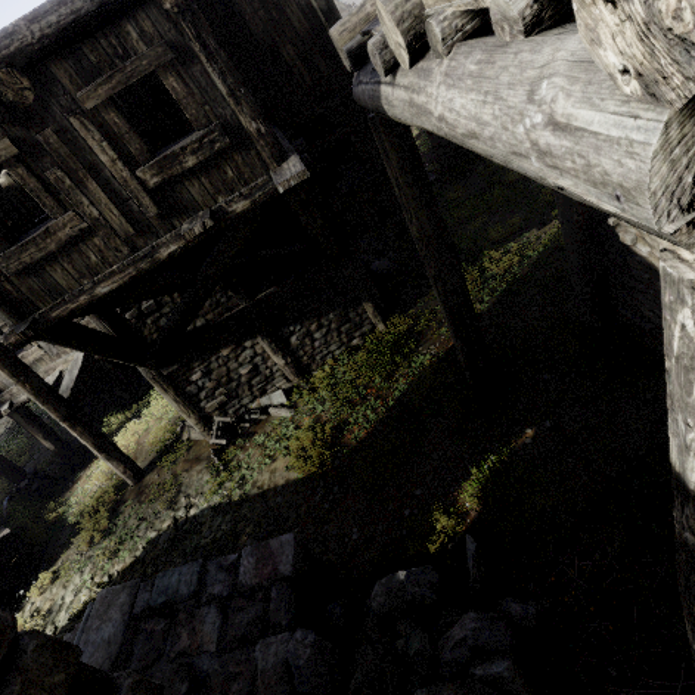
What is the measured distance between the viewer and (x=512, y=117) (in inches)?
68.0

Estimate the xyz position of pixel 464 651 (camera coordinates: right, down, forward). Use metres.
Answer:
(1.15, 2.93, 4.94)

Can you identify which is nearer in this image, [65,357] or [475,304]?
[475,304]

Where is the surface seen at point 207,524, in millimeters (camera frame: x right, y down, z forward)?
(-2710, 3373, 9675)

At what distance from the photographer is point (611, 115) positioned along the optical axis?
124 centimetres

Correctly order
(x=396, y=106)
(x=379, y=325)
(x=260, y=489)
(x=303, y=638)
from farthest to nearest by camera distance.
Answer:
(x=379, y=325) > (x=260, y=489) > (x=303, y=638) > (x=396, y=106)

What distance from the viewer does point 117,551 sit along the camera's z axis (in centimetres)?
1061

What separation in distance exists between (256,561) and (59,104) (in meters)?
6.58

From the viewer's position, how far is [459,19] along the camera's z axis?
2.32m

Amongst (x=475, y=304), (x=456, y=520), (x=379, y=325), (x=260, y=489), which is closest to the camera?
(x=456, y=520)

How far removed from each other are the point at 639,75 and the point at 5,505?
1798 centimetres

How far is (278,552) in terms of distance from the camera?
265 inches

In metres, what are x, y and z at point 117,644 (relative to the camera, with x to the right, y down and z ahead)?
(-3.11, 3.97, 6.96)

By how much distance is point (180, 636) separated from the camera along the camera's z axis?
662cm

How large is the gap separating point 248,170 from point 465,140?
204 inches

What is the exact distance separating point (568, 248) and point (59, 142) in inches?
278

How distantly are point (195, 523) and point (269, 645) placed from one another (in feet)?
14.7

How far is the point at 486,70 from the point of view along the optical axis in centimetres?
195

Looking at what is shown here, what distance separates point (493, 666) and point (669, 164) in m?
4.83

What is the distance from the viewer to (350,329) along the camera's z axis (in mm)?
11305

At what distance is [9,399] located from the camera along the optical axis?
42.4ft

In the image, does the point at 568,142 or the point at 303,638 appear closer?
the point at 568,142

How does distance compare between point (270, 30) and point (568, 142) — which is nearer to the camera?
point (568, 142)
